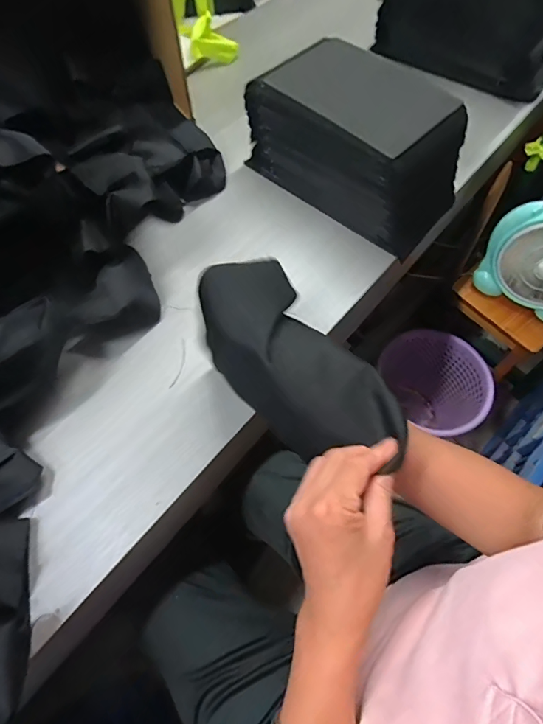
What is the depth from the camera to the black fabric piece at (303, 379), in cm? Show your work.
Edges: (205, 269), (388, 473)
Real size parallel to the image plane ≈ 25.7 cm
Size in the image = √((388 - 205)² + (473 - 269)²) = 274 px
Focal length ≈ 420 px
Depth = focal length × real size / size in the image = 420 × 25.7 / 274 = 39.4 cm
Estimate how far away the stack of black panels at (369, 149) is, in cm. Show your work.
Edges: (251, 80), (453, 203)
Real size parallel to the image plane ≈ 33.6 cm
Size in the image = √((453 - 251)² + (203 - 80)²) = 237 px
Depth = focal length × real size / size in the image = 420 × 33.6 / 237 = 59.5 cm
